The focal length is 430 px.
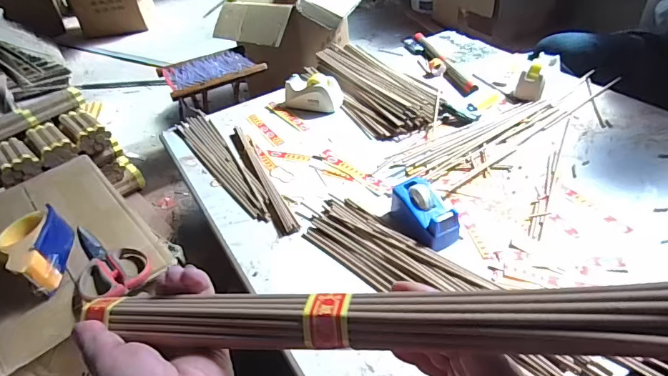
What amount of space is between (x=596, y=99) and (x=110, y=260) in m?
0.899

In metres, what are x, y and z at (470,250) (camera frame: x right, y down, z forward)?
(0.182, 0.083, 0.570)

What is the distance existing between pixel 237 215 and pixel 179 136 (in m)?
0.278

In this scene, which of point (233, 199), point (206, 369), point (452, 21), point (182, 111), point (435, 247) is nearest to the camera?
point (206, 369)

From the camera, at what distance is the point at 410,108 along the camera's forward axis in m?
0.793

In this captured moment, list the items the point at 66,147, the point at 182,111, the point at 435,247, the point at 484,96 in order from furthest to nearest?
the point at 182,111
the point at 66,147
the point at 484,96
the point at 435,247

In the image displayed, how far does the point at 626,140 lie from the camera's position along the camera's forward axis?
2.356 feet

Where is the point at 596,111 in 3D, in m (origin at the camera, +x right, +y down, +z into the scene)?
(0.482, -0.141, 0.794)

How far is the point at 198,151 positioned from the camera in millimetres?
792

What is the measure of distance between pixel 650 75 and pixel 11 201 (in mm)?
1309

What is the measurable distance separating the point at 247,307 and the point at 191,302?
0.124 ft

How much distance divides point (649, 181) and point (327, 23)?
3.806ft

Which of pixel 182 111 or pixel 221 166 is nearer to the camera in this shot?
pixel 221 166

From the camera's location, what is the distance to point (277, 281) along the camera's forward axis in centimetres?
55.7

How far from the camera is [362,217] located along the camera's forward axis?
2.012 feet

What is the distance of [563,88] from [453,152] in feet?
0.996

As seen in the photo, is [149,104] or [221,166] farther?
[149,104]

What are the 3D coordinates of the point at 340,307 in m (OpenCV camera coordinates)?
(0.004, 0.064, 0.228)

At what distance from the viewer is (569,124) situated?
0.766m

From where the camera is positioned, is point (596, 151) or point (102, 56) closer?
point (596, 151)

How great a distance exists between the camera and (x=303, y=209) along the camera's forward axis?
64.9 cm

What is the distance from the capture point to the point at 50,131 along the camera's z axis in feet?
4.026

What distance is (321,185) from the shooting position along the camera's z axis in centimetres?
69.6
